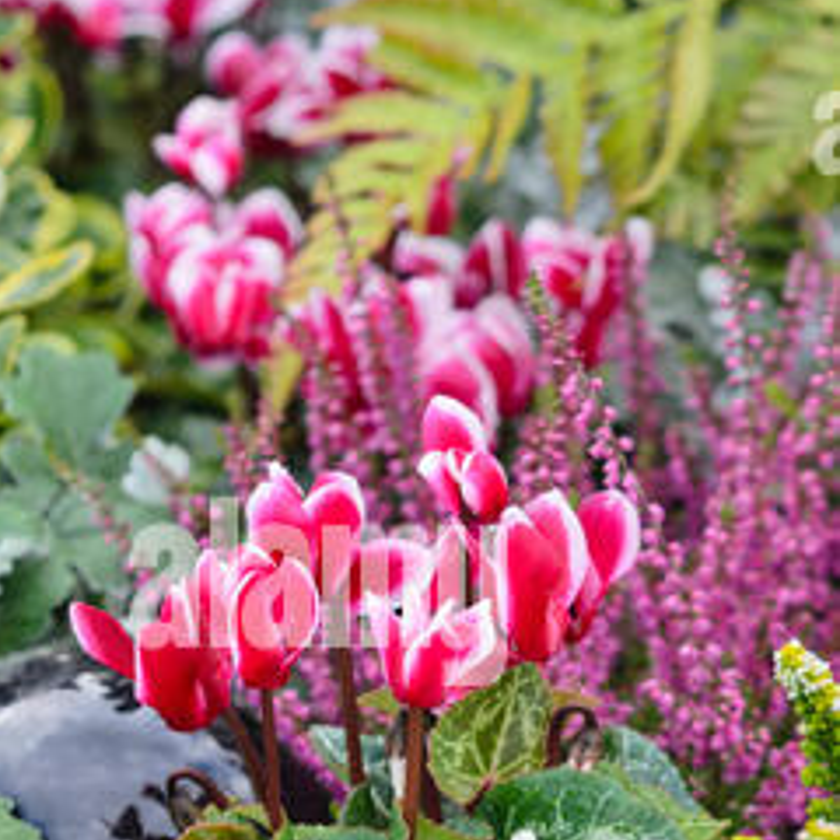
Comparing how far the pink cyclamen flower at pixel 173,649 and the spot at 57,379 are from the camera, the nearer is the pink cyclamen flower at pixel 173,649.
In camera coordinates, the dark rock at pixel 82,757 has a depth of 83 cm.
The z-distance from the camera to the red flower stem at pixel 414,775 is 73 cm.
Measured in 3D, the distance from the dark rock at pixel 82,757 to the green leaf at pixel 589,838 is 17 cm.
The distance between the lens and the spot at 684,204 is 115 cm.
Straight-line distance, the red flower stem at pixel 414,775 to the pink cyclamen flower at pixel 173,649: 7 cm.
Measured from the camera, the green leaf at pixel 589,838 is 75 cm away.
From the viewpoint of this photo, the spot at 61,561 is 96 cm away.
